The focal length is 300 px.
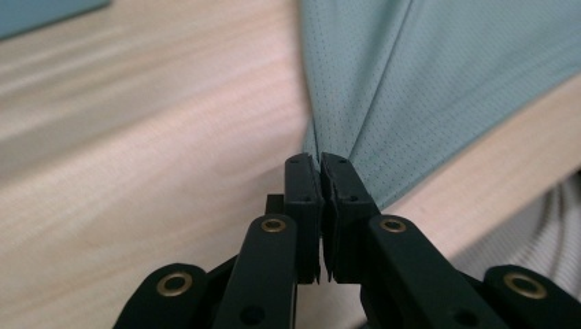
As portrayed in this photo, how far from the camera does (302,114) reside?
0.561 ft

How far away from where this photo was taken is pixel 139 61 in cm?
17.1

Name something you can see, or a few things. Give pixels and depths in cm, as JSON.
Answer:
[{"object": "gathered fabric", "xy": [382, 88], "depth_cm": 16.7}]

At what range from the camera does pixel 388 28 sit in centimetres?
17.7

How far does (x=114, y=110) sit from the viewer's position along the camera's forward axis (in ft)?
0.538

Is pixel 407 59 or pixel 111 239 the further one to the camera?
pixel 407 59

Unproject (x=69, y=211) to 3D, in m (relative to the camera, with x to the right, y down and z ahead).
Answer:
(-0.113, 0.024, 0.151)

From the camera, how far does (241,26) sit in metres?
0.183

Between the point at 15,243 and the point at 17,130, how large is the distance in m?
0.058

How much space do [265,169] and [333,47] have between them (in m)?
0.082

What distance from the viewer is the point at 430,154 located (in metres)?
0.164

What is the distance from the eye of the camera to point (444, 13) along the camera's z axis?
188 mm

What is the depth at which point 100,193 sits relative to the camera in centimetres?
15.5

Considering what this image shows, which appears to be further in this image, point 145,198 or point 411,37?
point 411,37

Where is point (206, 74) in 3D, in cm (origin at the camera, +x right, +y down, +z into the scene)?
(-5.0, -5.3, 17.5)

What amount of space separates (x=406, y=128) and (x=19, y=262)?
8.19 inches

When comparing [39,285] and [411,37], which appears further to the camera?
[411,37]

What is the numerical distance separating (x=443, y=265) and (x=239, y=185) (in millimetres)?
122
